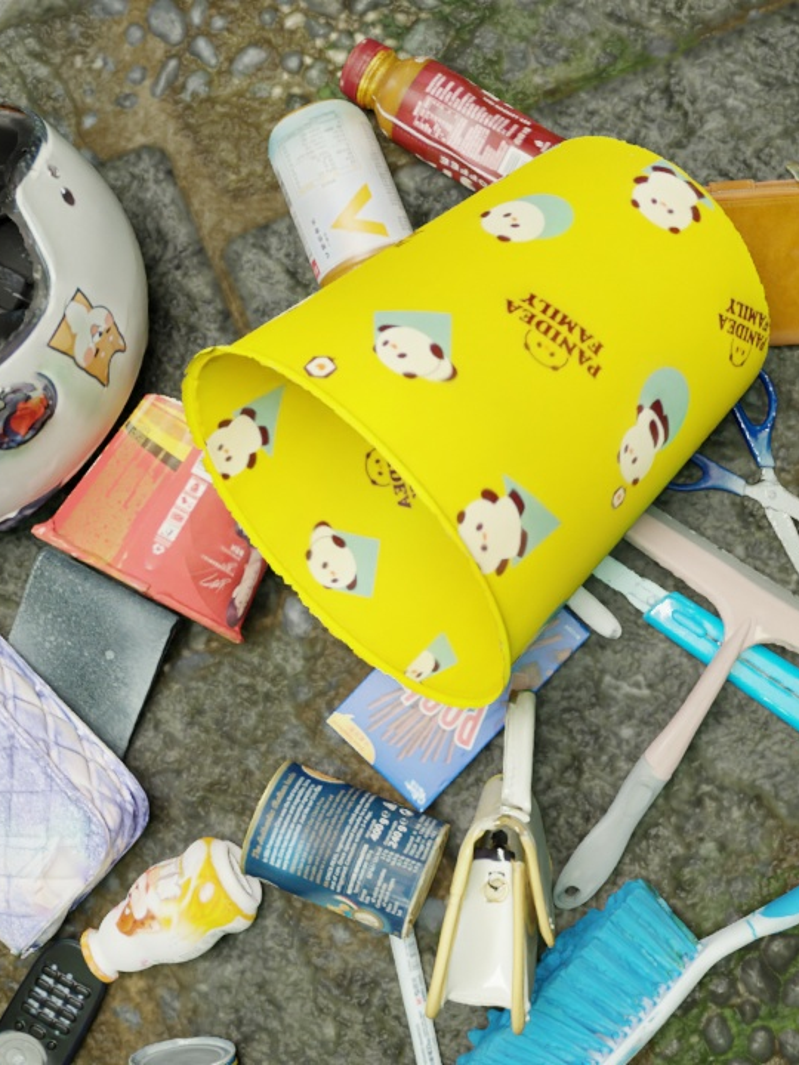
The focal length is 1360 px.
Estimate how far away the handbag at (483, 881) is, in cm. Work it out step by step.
Edge pixels: (534, 691), (470, 1004)
Physical size ~ 18.5 cm
Size in the image = sqrt((534 - 470)**2 + (1004 - 691)**2) = 319 px
Distance from the camera = focal length * physical size / size in the image = 1360 * 18.5 / 319 = 78.9 cm
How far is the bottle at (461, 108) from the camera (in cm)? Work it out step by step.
Edge pixels: (347, 56), (523, 164)
Physical size ~ 13.1 cm
Size in the image = sqrt((523 - 347)**2 + (164 - 56)**2) = 206 px
Distance from the camera = focal length * physical size / size in the image = 1360 * 13.1 / 206 = 86.5 cm
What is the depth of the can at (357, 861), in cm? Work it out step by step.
Edge pixels: (255, 811), (431, 884)
Physical size ~ 11.7 cm
Size in the image = sqrt((431 - 255)**2 + (884 - 811)**2) = 191 px
Distance from the camera = focal length * physical size / size in the image = 1360 * 11.7 / 191 = 83.3 cm
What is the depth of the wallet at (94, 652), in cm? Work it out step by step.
Edge pixels: (16, 614), (152, 685)
Physical size ~ 9.7 cm
Size in the image = sqrt((152 - 16)**2 + (685 - 614)**2) = 153 px
Distance from the camera = focal length * physical size / size in the image = 1360 * 9.7 / 153 = 86.2 cm
